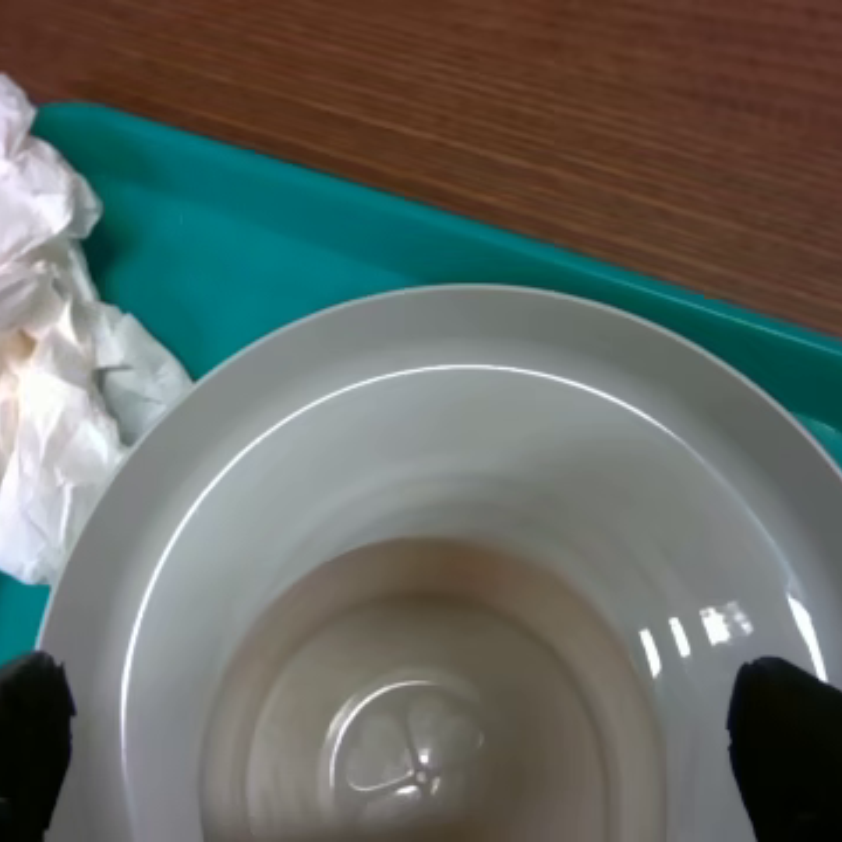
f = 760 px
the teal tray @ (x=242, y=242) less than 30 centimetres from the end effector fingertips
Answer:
Yes
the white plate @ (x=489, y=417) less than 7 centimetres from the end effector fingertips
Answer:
No
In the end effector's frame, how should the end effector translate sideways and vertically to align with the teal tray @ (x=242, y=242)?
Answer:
Left 4.5 centimetres and up 2.7 centimetres
